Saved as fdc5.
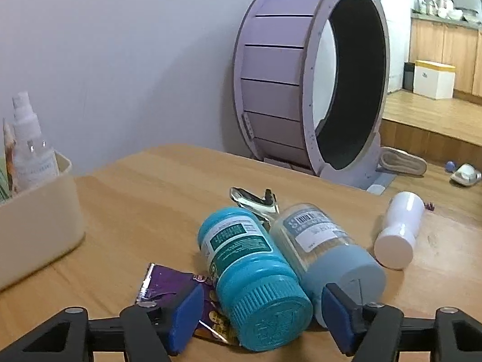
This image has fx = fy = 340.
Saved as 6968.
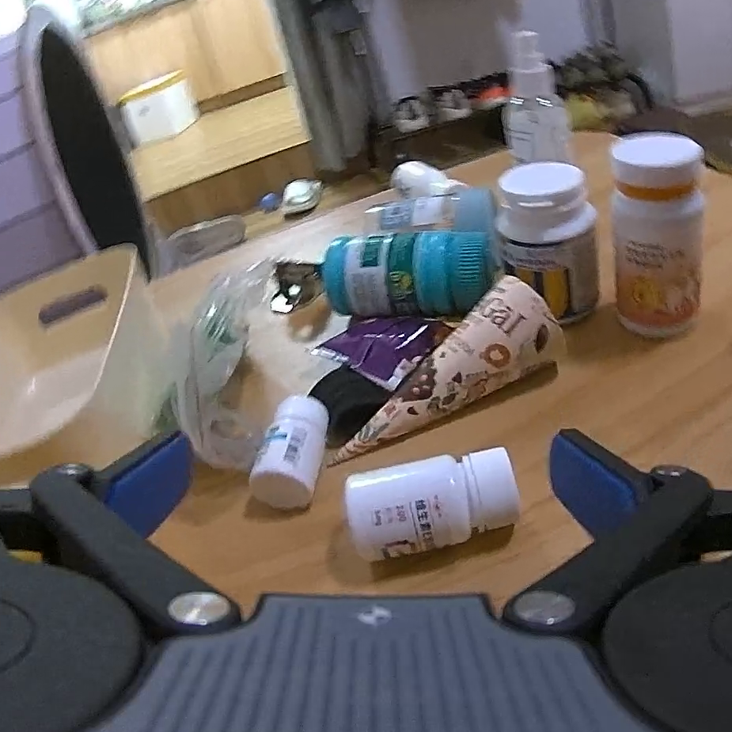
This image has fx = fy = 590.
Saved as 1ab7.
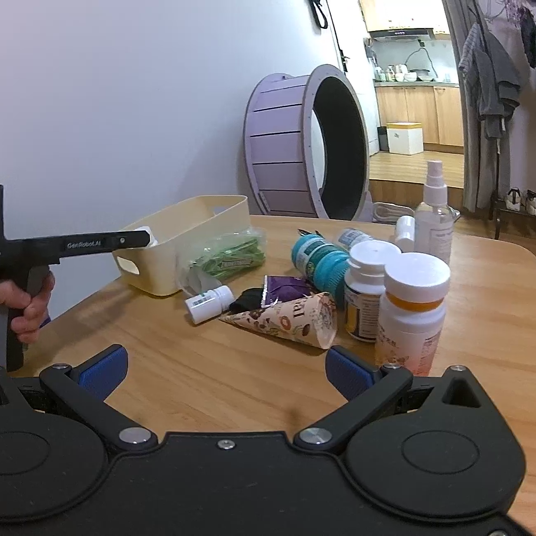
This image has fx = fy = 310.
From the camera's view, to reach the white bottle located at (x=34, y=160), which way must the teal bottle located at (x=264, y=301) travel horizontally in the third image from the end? Left
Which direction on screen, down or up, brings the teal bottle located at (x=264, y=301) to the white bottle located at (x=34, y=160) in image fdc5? Up
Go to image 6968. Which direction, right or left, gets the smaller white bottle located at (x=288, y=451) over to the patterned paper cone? Right
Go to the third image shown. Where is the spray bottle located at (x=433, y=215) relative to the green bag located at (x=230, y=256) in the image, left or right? Right
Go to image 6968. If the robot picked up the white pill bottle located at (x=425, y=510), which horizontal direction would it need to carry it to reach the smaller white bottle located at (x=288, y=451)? Left
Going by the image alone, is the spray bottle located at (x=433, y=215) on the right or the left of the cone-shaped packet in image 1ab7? Right
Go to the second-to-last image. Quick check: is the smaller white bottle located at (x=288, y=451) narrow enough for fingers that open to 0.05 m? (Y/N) Y
